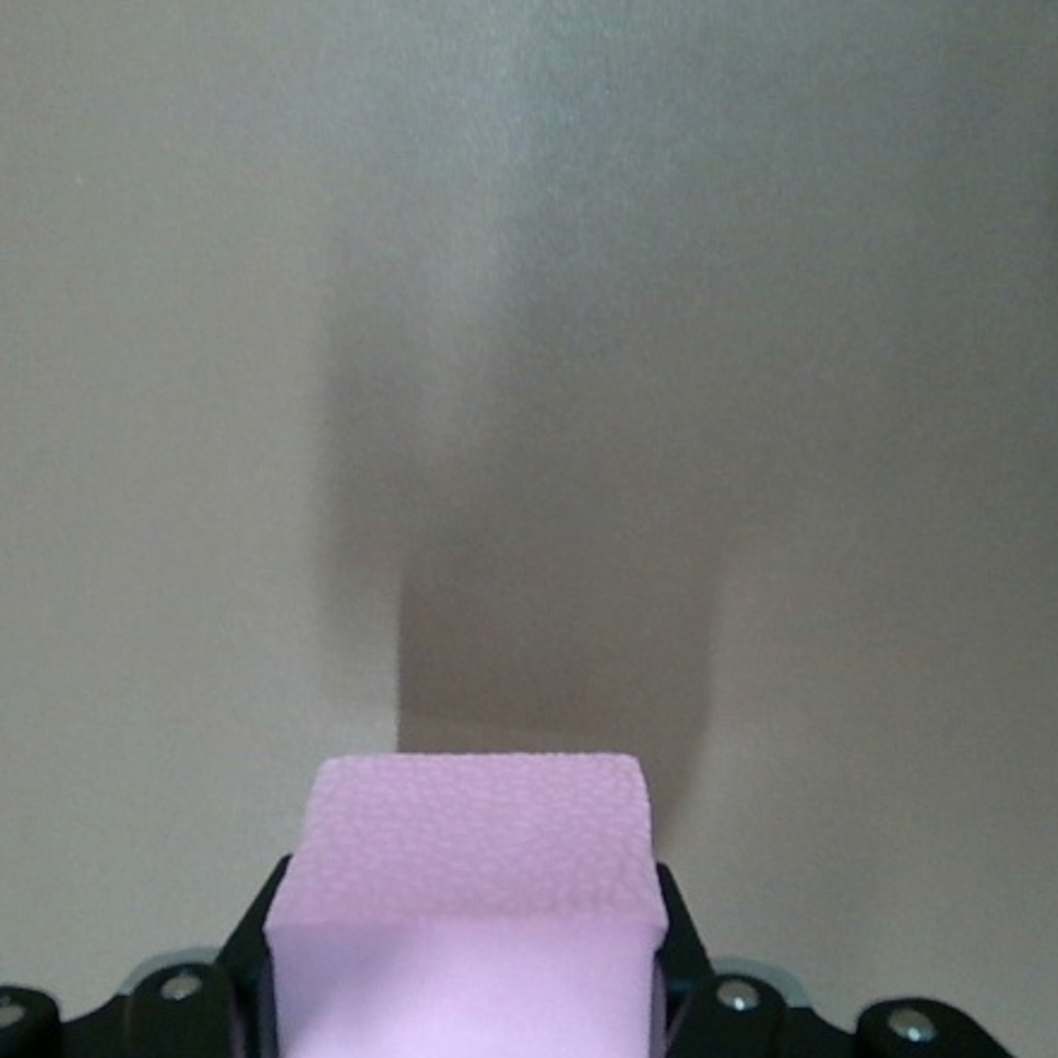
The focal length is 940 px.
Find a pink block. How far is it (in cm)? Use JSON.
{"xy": [465, 929], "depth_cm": 12.4}
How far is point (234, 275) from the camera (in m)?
0.211
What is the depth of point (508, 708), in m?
0.221
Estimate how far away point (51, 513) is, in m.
0.220
